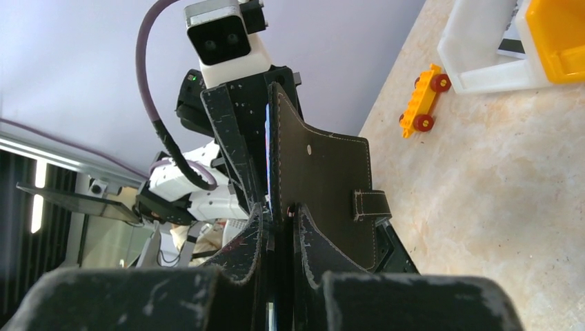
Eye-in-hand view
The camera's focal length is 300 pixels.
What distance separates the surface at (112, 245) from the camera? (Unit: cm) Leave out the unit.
390.3

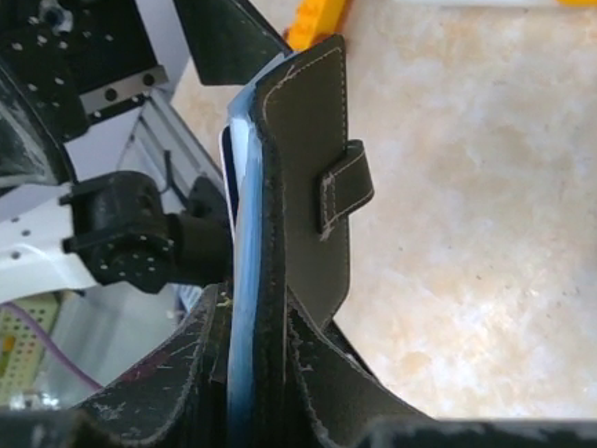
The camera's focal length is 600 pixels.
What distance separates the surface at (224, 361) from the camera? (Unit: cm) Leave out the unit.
9.6

